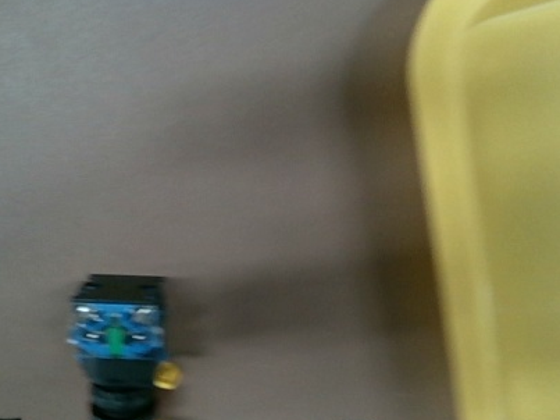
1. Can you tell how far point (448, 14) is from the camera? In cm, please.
17.5 centimeters
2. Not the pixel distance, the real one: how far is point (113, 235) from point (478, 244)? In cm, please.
15.2 centimeters
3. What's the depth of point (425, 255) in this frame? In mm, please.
230 millimeters
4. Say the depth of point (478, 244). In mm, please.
231 millimeters
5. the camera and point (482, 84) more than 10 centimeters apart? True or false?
true
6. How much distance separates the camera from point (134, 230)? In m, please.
0.218 meters
